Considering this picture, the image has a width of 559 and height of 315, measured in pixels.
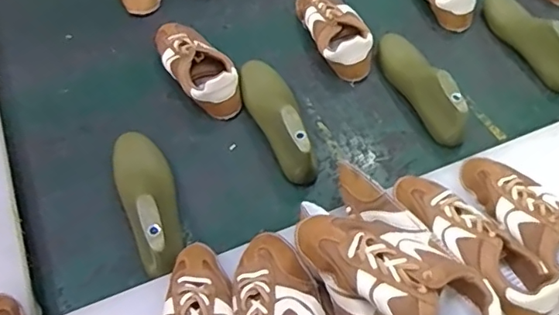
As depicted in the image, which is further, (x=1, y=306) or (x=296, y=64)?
(x=296, y=64)

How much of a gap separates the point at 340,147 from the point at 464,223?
10.33 inches

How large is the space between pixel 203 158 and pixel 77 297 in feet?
0.90

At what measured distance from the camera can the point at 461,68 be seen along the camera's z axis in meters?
0.97

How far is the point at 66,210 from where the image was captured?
76.6 cm

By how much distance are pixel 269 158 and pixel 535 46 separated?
529 millimetres

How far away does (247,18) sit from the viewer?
39.85 inches

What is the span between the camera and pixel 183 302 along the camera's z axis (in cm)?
59.3

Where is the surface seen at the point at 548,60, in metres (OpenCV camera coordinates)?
(0.476, -0.171, 0.918)

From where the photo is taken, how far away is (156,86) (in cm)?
89.4

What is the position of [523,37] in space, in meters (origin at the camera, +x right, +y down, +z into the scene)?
(0.449, -0.220, 0.954)

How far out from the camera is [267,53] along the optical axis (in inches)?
37.99

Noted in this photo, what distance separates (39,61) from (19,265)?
16.09 inches

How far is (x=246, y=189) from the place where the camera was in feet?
2.64

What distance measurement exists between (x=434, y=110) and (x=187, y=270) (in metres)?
0.47

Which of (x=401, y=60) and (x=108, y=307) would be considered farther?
(x=401, y=60)

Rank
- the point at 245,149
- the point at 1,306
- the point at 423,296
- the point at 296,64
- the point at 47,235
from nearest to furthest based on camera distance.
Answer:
the point at 423,296, the point at 1,306, the point at 47,235, the point at 245,149, the point at 296,64

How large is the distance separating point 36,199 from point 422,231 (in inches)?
21.77

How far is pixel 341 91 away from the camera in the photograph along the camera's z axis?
3.004 ft

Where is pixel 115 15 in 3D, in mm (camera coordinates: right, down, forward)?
(-315, -272, 1000)

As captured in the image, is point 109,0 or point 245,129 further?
point 109,0

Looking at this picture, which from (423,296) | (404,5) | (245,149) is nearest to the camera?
(423,296)

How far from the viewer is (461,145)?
84.6 centimetres
